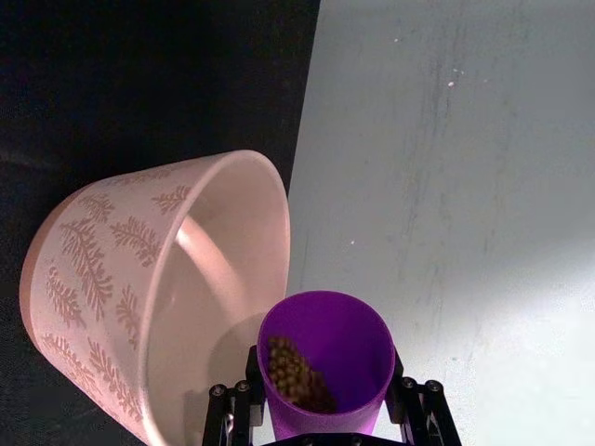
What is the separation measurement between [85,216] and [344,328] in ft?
0.38

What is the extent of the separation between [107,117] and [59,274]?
0.09 m

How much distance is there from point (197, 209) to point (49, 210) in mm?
74

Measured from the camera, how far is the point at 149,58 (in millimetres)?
201

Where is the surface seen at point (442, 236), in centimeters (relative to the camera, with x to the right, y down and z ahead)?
(26.3, 2.4, 66.2)

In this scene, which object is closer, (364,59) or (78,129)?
(78,129)

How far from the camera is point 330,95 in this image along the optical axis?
74.6cm

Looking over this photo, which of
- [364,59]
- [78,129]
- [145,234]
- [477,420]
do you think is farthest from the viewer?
[364,59]

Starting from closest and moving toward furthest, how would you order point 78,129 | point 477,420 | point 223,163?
point 223,163
point 78,129
point 477,420

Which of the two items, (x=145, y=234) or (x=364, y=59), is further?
(x=364, y=59)

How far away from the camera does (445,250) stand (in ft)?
2.16

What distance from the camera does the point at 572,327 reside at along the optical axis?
593 millimetres

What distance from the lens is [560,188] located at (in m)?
0.62

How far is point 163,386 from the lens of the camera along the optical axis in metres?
0.18

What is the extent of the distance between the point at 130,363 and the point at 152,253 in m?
0.03

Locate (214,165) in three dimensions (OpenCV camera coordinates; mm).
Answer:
(-30, -21, 132)

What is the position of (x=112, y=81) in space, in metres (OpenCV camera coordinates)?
(-0.091, -0.070, 0.179)

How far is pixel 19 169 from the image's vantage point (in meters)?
0.14

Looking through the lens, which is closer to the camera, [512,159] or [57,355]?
[57,355]

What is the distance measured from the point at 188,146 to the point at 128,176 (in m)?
0.09

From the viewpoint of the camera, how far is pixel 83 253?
0.13 m

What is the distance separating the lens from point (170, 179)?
13.2 centimetres

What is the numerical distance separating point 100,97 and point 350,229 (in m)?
0.58
